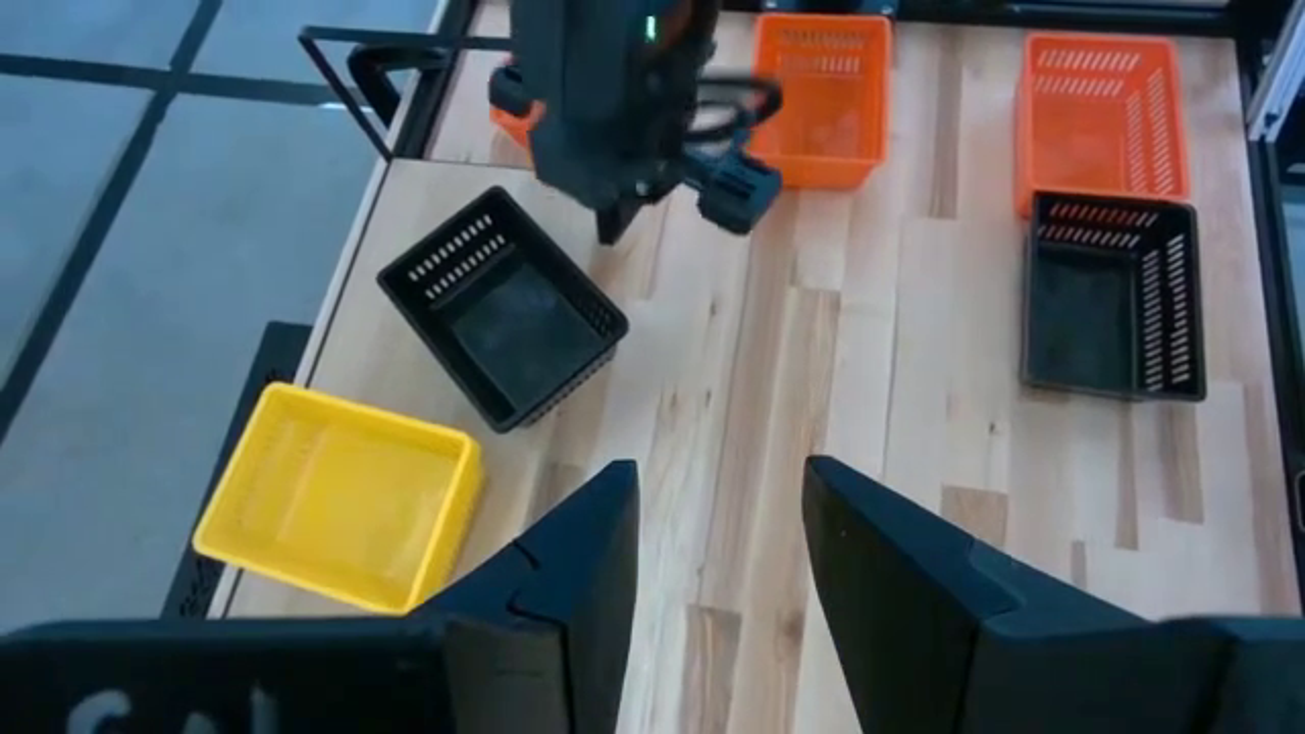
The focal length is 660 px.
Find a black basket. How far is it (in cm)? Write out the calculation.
Location: (518, 325)
Edges: (442, 226), (572, 390)
Span in the image = sqrt((572 - 442)^2 + (390 - 226)^2) = 209 px
Actual span ≈ 15.8 cm
Depth = focal length * actual span / span in the image = 660 * 15.8 / 209 = 49.9 cm
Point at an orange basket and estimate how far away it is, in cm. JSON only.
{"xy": [1098, 109], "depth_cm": 57.2}
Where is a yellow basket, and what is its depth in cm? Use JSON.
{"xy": [341, 502], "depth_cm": 46.1}
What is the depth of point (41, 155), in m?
1.810
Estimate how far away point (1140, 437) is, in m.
0.483
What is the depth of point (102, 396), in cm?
153.7
